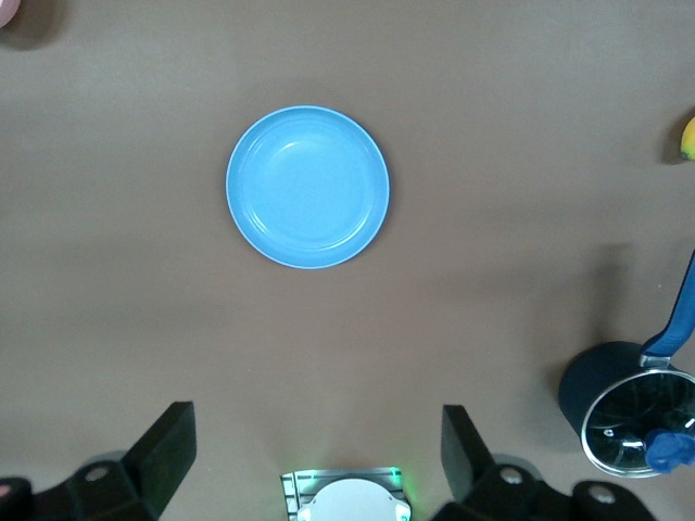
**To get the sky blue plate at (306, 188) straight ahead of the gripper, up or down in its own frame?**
To aim directly at the sky blue plate at (306, 188), the end effector must shift, in its own frame, up.

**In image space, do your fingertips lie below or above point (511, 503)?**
In the photo, the fingertips are above point (511, 503).

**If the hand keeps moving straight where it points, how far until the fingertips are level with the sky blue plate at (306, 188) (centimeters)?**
The sky blue plate at (306, 188) is 37.5 cm ahead.

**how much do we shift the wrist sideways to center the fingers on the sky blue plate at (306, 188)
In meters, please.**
Something like 0.040 m to the left.

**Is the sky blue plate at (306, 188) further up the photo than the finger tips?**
Yes.

